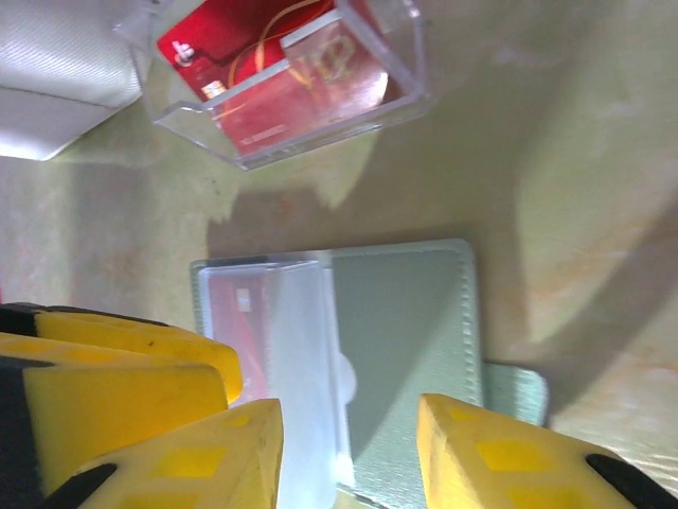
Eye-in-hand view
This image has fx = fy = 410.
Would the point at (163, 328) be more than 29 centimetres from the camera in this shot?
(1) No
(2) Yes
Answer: 1
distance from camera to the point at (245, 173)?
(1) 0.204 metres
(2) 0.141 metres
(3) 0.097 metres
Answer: 1
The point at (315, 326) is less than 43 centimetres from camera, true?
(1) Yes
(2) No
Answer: 1
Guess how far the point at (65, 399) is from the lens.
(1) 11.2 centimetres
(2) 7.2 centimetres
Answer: 2
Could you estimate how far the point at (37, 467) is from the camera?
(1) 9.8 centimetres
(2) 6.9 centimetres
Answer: 2
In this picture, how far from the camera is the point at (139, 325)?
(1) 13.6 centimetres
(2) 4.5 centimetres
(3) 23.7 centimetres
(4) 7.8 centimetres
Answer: 1
